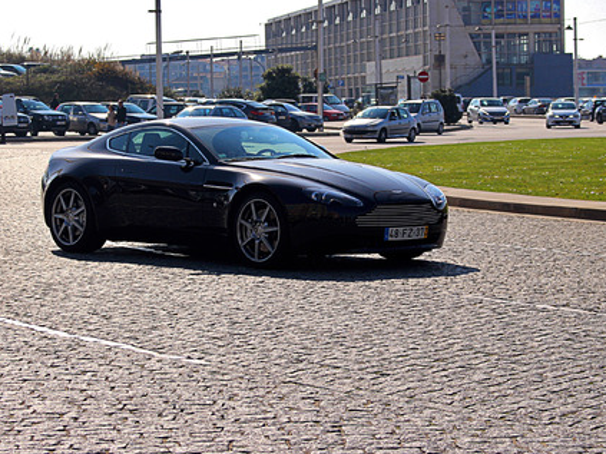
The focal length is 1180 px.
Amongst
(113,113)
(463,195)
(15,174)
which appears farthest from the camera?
(113,113)

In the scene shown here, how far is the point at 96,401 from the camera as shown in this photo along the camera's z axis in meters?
5.97

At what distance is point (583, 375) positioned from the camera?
653 cm

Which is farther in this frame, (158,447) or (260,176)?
(260,176)

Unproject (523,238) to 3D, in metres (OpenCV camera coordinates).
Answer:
(2.57, 0.13, 13.78)

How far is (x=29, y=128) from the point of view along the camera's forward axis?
53327 mm

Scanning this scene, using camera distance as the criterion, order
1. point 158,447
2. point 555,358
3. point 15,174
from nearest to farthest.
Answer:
point 158,447, point 555,358, point 15,174

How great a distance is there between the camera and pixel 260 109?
5569 centimetres

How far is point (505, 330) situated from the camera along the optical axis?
7.89 meters

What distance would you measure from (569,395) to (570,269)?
200 inches

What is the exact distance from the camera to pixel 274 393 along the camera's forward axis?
6115 millimetres

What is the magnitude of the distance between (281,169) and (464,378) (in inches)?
195

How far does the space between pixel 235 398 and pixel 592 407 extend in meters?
1.77

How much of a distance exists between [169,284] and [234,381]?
12.3 feet

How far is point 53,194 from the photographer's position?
1255 cm

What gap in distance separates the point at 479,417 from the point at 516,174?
18.9 meters

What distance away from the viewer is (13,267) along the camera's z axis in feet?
36.9

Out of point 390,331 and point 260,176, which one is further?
point 260,176

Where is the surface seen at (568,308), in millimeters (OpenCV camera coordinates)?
(1963, 605, 8785)

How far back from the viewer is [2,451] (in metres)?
5.09

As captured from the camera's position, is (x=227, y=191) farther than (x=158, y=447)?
Yes

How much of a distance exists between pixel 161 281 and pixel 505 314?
3191 millimetres

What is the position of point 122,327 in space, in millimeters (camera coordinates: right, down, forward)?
(-1225, 680, 8019)
